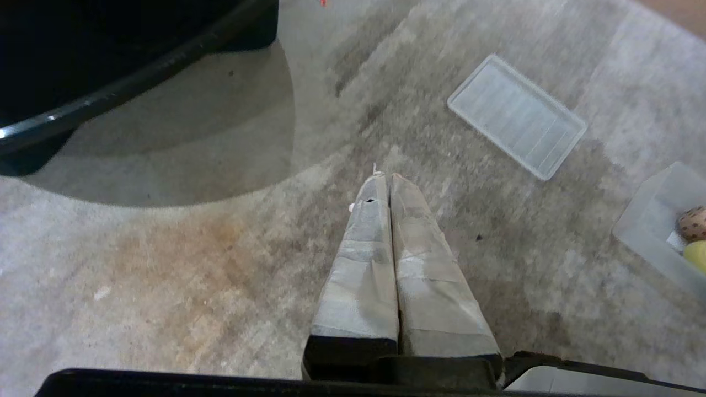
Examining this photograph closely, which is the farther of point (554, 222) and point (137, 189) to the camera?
point (554, 222)

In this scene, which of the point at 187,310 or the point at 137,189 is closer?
the point at 187,310

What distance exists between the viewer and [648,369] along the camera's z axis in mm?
638

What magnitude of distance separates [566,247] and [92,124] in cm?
95.1

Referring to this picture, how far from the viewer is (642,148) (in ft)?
2.552

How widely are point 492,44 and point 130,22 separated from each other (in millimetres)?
784

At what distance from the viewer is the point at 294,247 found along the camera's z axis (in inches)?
25.68

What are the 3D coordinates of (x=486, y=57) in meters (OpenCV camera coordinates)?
(0.306, -0.338, 0.813)

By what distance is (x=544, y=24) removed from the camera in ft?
2.819

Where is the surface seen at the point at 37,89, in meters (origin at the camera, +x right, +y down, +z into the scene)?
(-0.213, -0.077, 0.239)

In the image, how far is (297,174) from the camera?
69.3 cm

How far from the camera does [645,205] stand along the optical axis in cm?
71.0

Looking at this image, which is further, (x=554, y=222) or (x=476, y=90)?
(x=476, y=90)

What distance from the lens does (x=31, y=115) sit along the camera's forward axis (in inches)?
9.14

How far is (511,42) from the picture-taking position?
2.731 ft

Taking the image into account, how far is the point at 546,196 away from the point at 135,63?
729 millimetres

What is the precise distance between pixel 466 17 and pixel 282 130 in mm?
523
